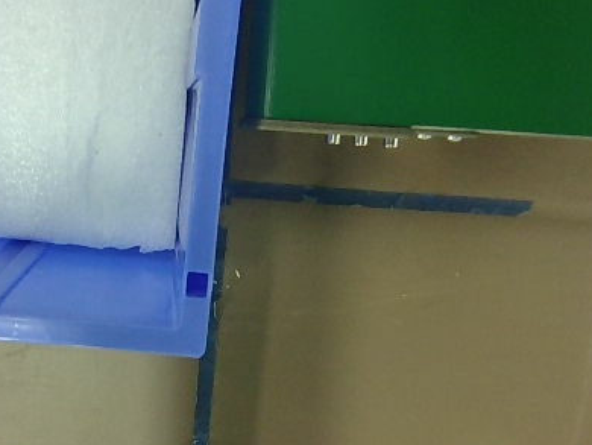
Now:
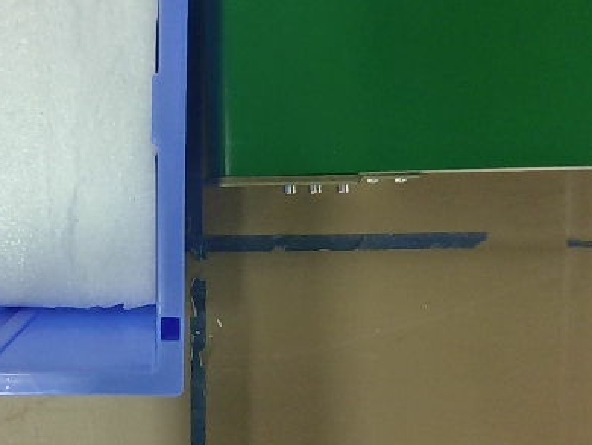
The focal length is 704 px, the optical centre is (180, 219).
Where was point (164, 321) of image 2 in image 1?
[191, 275]
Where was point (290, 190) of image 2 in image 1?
[334, 140]
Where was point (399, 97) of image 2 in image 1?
[468, 46]
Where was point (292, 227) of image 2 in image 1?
[326, 178]
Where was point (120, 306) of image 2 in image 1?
[136, 248]
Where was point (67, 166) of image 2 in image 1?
[90, 92]
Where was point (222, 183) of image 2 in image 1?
[261, 125]
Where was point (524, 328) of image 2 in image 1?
[558, 306]
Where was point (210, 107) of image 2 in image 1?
[255, 39]
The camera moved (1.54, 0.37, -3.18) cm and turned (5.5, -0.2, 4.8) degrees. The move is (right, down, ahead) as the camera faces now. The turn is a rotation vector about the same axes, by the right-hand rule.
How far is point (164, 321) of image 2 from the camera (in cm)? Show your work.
Match in image 1: (191, 275)
Lens distortion: small
With the camera's turn undone = (191, 275) rotated by (-5.5, 0.2, -4.8) degrees = (201, 342)
Parallax in x = 201 − 164 = 37 px
Pixels from centre = 201 − 180 = 21 px
Depth = (focal length × move right − pixels from centre × move ahead) / parallax = (704 × 1.54 − 21 × (-3.18)) / 37 = (1084.16 − (-66.78)) / 37 = 1150.94 / 37 = 31.1 cm
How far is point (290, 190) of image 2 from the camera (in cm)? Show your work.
Match in image 1: (334, 140)
Lens distortion: small
With the camera's turn undone = (334, 140) rotated by (-5.5, 0.2, -4.8) degrees = (331, 195)
Parallax in x = 331 − 290 = 41 px
Pixels from centre = 331 − 180 = 151 px
Depth = (focal length × move right − pixels from centre × move ahead) / parallax = (704 × 1.54 − 151 × (-3.18)) / 41 = (1084.16 − (-480.18)) / 41 = 1564.34 / 41 = 38.2 cm
